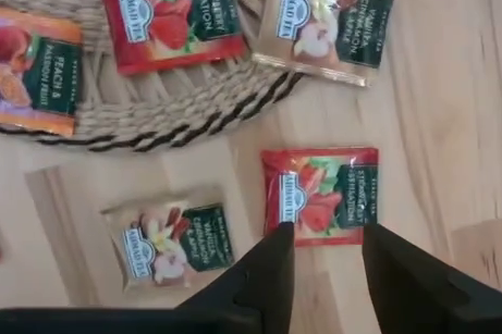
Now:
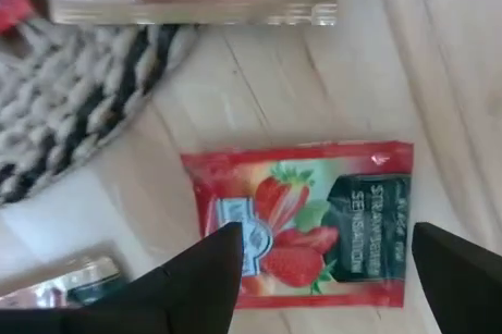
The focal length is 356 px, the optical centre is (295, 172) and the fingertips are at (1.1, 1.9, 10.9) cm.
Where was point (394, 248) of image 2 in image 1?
[370, 207]
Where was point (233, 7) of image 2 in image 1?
[333, 72]
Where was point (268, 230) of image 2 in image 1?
[304, 193]
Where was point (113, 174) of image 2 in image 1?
[238, 143]
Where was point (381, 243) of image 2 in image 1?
[363, 204]
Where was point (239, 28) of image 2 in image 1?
[329, 81]
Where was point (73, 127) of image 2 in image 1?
[231, 111]
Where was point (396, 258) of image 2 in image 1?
[372, 213]
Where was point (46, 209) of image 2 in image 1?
[191, 155]
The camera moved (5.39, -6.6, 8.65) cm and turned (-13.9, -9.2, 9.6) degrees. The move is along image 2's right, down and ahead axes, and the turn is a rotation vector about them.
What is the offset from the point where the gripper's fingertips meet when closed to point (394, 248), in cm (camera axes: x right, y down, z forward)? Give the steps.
Match in image 1: (370, 207)
Lens distortion: small
Without the rotation = (370, 207) rotated by (13.9, 9.2, -9.6) degrees = (431, 101)
Shift in y = 101 - 248 = -147 px
Pixels from centre = 101 - 172 = -71 px
Depth = (focal length * move down - pixels from centre * move ahead) / shift = (356 * (-6.6) - (-71) * 8.65) / (-147) = (-2349.6 - (-614.15)) / (-147) = -1735.45 / (-147) = 11.8 cm
Right of the camera = (x - centre x) * depth / focal length = (394 - 295) * 11.8 / 356 = 3.3 cm
Down from the camera = (y - centre y) * depth / focal length = (248 - 172) * 11.8 / 356 = 2.5 cm
From the fingertips = (right, down, depth) - fingertips = (3.3, 2.5, 11.8) - (1.1, 1.9, 10.9) = (2.2, 0.6, 0.9) cm
Would the fingertips close on that exact spot? maybe
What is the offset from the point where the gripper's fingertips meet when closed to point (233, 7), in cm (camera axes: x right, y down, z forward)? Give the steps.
Match in image 1: (333, 72)
Lens distortion: small
Without the rotation = (333, 72) rotated by (13.9, 9.2, -9.6) degrees = (372, -46)
Shift in x = 372 - 233 = 139 px
Pixels from centre = 372 - 295 = 77 px
Depth = (focal length * move right - pixels from centre * move ahead) / shift = (356 * 5.39 - 77 * 8.65) / 139 = (1918.84 - 666.05) / 139 = 1252.79 / 139 = 9.0 cm
Right of the camera = (x - centre x) * depth / focal length = (233 - 295) * 9.0 / 356 = -1.6 cm
Down from the camera = (y - centre y) * depth / focal length = (7 - 172) * 9.0 / 356 = -4.2 cm
From the fingertips = (right, down, depth) - fingertips = (-1.6, -4.2, 9.0) - (1.1, 1.9, 10.9) = (-2.7, -6.1, -1.9) cm
Would the fingertips close on that exact spot? no
